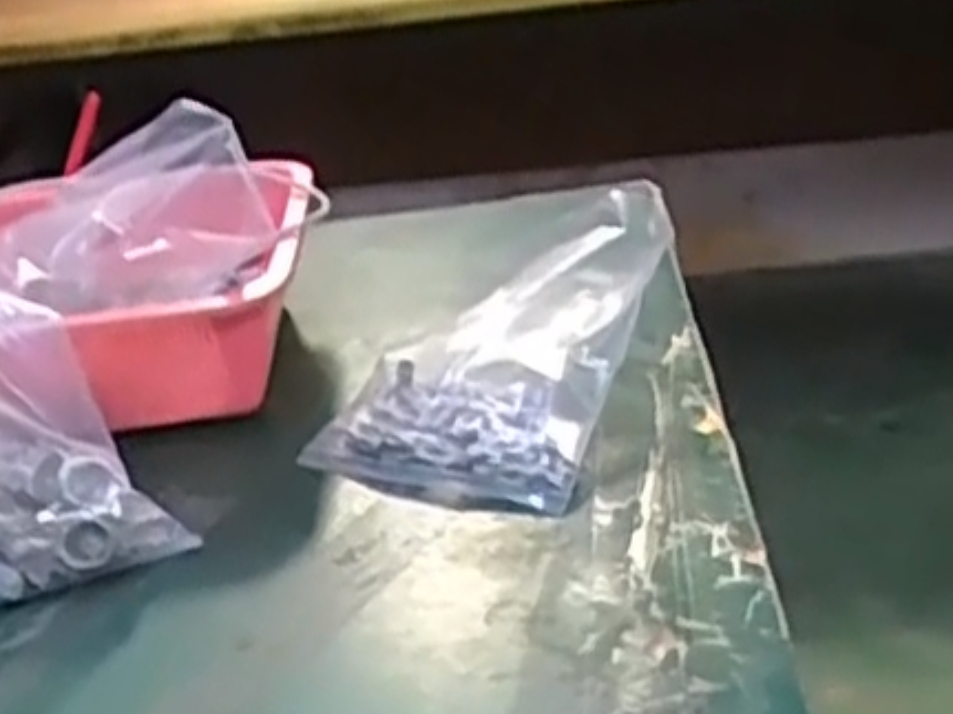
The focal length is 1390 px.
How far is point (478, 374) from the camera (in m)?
0.644
